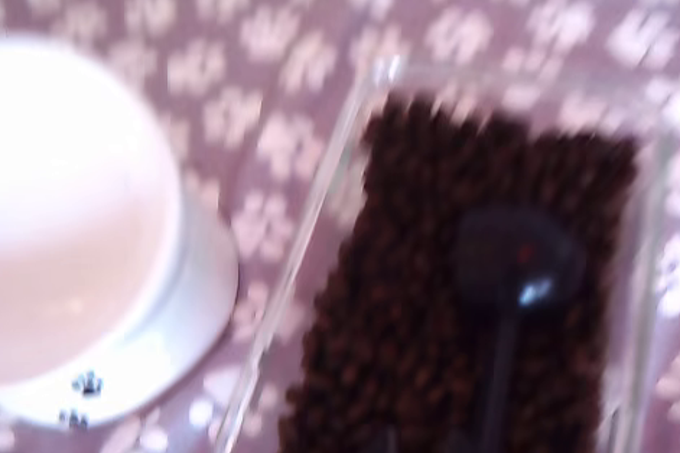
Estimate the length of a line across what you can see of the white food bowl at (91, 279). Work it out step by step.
True size ≈ 13.9 cm
Edge pixels: (86, 57), (90, 424)
Apparent size = sqrt((90 - 86)^2 + (424 - 57)^2) = 367 px
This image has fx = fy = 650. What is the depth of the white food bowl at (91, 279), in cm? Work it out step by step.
Distance = focal length * true size / apparent size = 650 * 13.9 / 367 = 24.6 cm
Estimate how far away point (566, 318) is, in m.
0.222
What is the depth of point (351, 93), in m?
0.328
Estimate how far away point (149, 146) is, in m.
0.228
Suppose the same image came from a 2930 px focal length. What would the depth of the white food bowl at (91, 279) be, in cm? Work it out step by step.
Distance = focal length * true size / apparent size = 2930 * 13.9 / 367 = 111.0 cm
